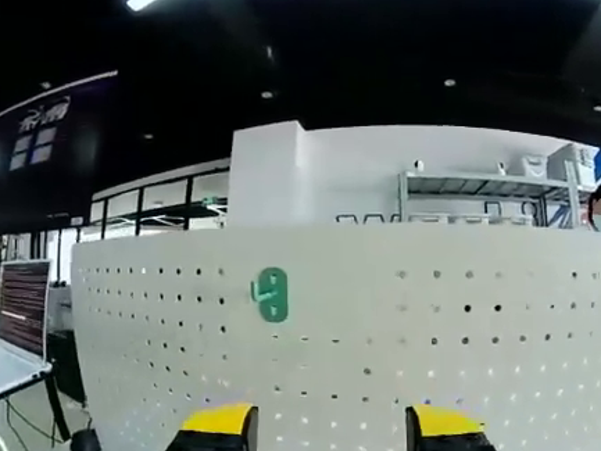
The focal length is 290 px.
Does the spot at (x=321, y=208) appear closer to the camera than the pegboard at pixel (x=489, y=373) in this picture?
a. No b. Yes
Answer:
a. No
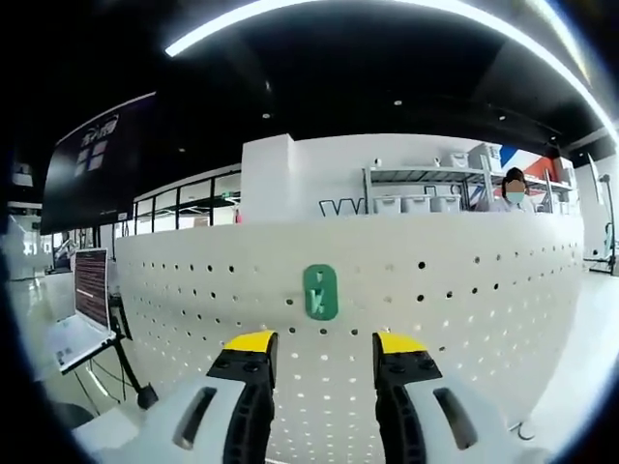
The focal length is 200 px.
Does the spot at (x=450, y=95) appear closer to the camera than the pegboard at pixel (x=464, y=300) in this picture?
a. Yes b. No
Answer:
b. No
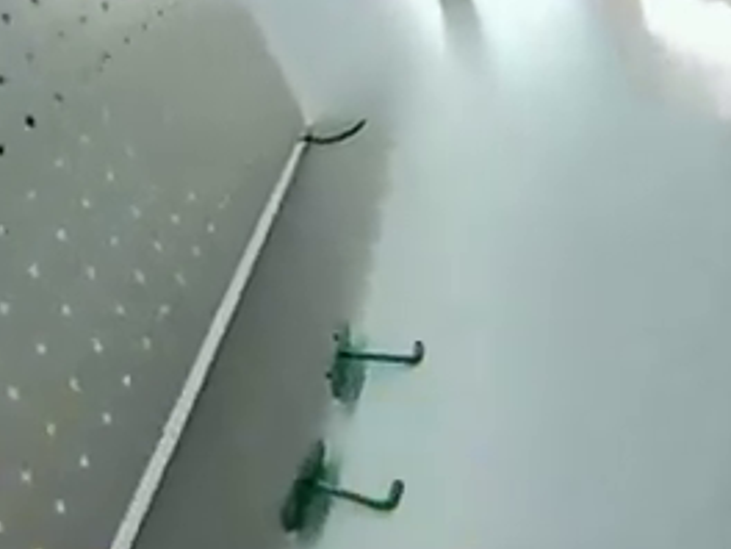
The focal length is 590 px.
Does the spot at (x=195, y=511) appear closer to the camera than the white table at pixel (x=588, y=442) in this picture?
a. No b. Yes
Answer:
a. No
